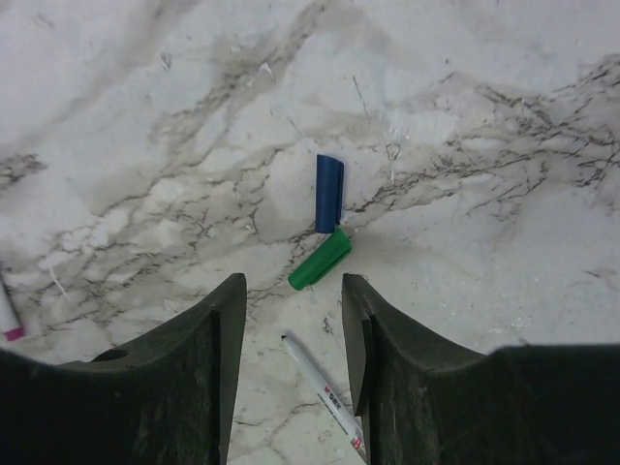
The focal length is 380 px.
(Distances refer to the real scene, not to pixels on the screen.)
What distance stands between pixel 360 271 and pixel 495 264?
2.84 inches

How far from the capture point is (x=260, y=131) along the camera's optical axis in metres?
0.211

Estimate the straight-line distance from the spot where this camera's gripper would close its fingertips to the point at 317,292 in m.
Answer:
0.075

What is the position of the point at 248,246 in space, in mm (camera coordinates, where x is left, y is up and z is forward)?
(37, -7, 223)

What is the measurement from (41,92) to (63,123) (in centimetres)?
2.2

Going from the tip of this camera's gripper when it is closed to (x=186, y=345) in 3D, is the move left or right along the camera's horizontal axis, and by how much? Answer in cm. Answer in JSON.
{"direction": "left", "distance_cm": 2.0}

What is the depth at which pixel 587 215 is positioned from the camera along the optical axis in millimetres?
193

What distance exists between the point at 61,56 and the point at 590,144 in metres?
0.294

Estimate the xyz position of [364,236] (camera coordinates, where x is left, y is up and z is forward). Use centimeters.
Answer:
(-2.9, -0.1, 21.2)

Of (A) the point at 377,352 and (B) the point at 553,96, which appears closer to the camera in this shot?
(A) the point at 377,352

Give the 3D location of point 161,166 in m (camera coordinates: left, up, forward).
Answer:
(0.088, 0.040, 0.223)

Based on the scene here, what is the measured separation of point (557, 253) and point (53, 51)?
0.305m

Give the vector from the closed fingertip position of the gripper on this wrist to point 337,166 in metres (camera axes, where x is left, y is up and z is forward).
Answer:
(-0.020, 0.054, 0.051)

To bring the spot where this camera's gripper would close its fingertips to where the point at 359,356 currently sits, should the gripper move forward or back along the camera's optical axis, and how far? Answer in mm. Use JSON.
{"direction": "back", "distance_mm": 46}

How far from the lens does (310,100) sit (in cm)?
20.4

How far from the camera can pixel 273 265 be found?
223 millimetres

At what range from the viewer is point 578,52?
18.1 cm

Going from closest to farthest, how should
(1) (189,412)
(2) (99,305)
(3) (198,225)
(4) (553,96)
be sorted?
1. (1) (189,412)
2. (4) (553,96)
3. (3) (198,225)
4. (2) (99,305)

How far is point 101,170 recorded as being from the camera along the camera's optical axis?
0.230 metres

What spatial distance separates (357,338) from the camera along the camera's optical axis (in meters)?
0.106

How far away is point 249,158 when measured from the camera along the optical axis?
0.704 feet

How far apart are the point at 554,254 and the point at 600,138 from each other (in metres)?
0.061

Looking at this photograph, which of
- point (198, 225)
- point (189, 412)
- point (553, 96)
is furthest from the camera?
point (198, 225)

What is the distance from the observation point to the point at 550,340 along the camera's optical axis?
204 millimetres

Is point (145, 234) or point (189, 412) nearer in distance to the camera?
point (189, 412)

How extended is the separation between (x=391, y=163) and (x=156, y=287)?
160 millimetres

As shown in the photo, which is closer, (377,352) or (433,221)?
(377,352)
